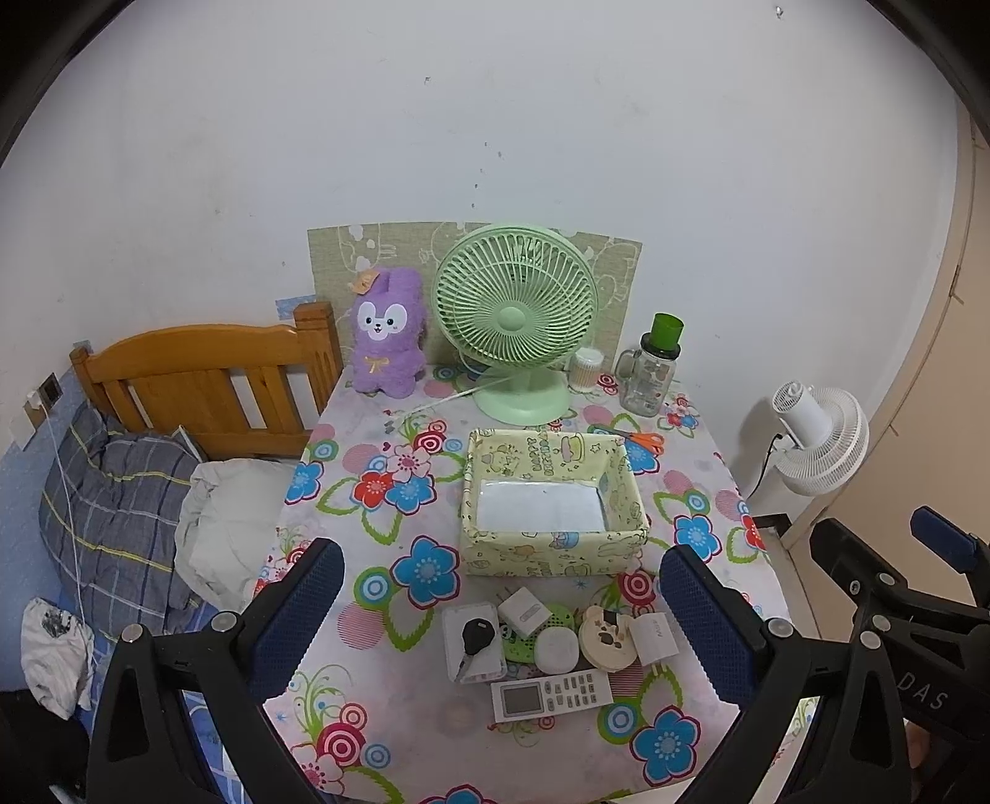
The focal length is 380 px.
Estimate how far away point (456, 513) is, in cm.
49.2
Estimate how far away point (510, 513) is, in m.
0.49
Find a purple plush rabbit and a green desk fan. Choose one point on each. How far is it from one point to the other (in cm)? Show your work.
Purple plush rabbit: pixel (390, 313), depth ≈ 59.3 cm
Green desk fan: pixel (513, 291), depth ≈ 42.8 cm
Difference across the image ≈ 20.1 cm
Depth difference = 59.3 − 42.8 = 16.5 cm
Total distance = √(difference across the image² + depth difference²) = √(20.1² + 16.5²) = 26.0 cm
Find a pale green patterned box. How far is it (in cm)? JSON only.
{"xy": [593, 459], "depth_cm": 49.5}
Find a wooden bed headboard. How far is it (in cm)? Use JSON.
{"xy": [177, 370], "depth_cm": 65.6}
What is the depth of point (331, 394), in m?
0.66
